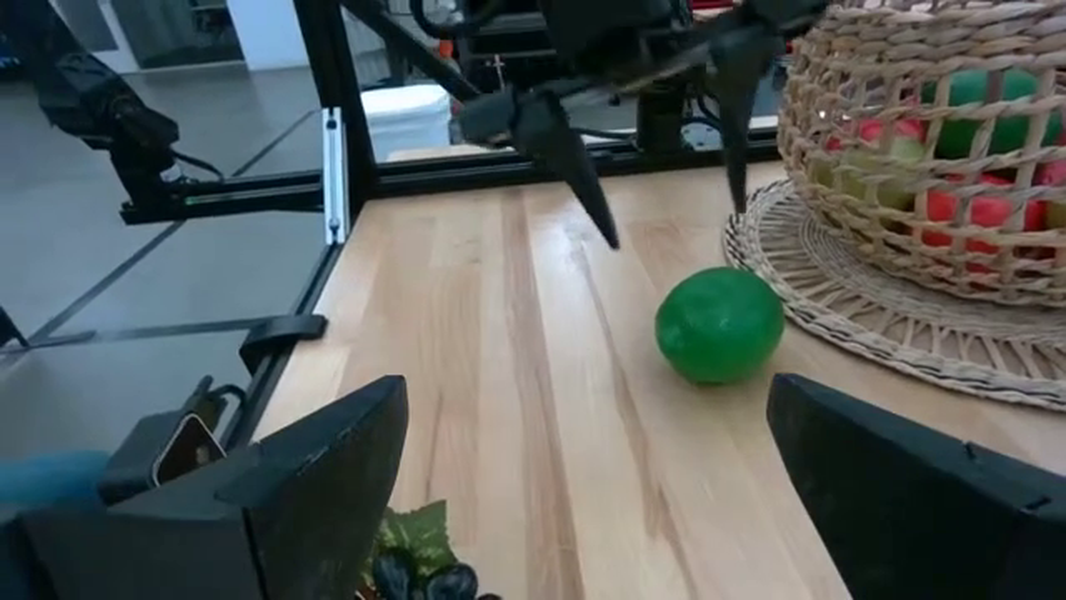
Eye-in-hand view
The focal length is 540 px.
1. Grasp planning: width of the big bumpy green lime seen at (720, 317), in millimeters? Roughly is fine. Number only.
74
2. What's the camera's distance to the basket, in millimeters? Roughly is fine. Number only.
307
